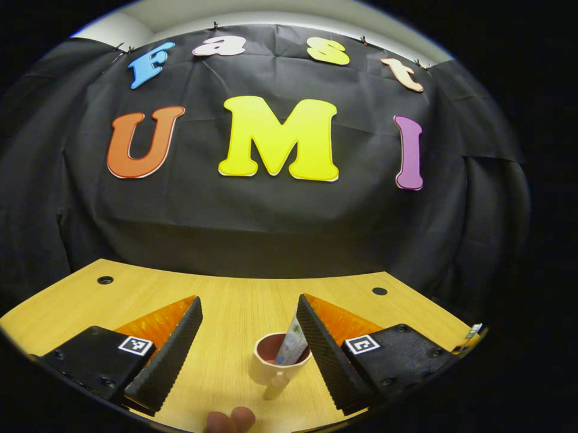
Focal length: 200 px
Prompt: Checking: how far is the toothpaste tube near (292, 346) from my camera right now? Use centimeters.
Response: 18.4

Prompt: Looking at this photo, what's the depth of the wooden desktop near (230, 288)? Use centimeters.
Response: 44.1

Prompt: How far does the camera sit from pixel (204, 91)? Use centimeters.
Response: 44.3

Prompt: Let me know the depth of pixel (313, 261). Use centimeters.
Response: 57.4

